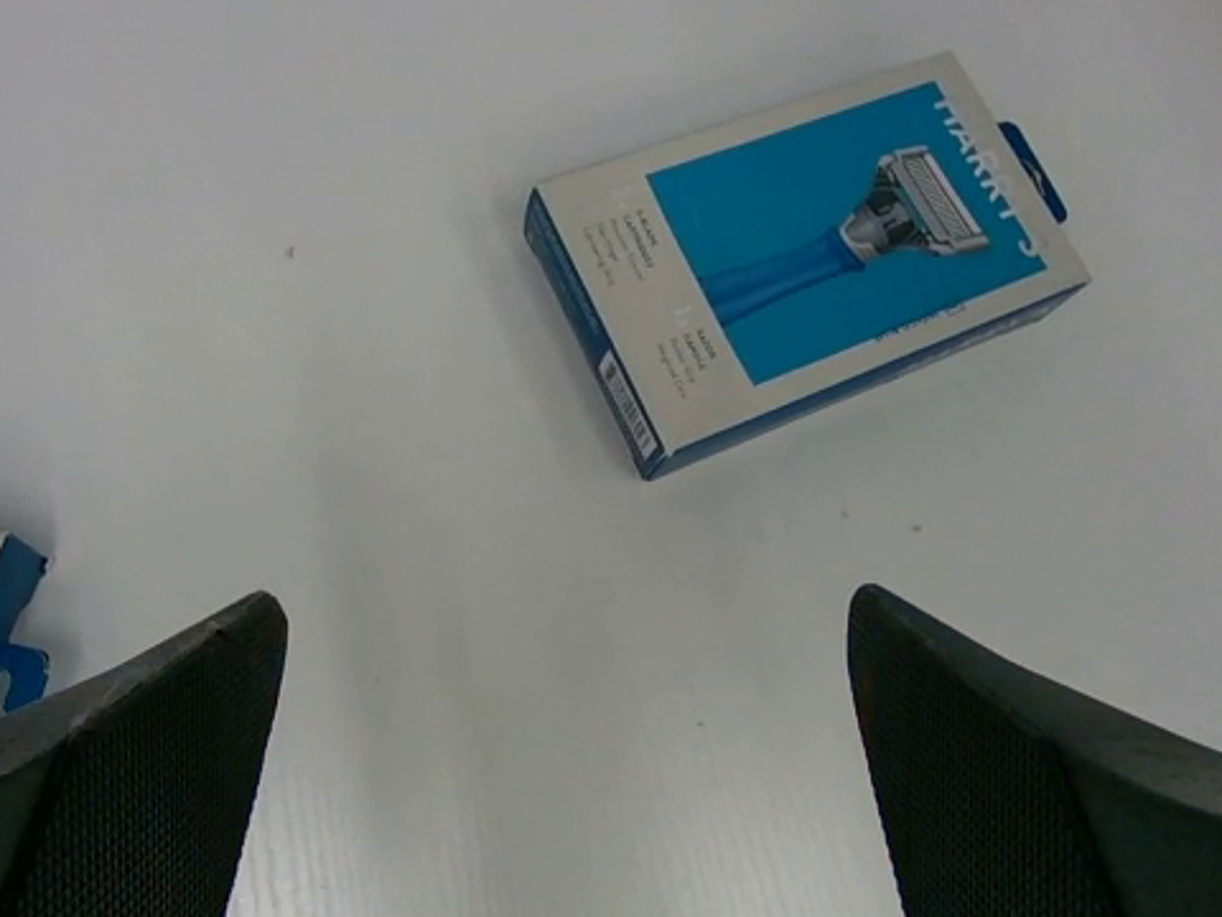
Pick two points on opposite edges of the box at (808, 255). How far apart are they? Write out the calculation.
True size ≈ 11.3 cm
Edge pixels: (751, 116), (864, 389)
Size in pixels = √((864 - 751)² + (389 - 116)²) = 295 px
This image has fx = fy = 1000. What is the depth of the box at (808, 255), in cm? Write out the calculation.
Distance from the camera = focal length · true size / size in pixels = 1000 · 11.3 / 295 = 38.3 cm
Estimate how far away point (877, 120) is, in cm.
38.9
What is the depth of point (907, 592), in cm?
37.5
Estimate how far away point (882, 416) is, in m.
0.39
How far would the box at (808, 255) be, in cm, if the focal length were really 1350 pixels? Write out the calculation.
Distance from the camera = focal length · true size / size in pixels = 1350 · 11.3 / 295 = 51.7 cm
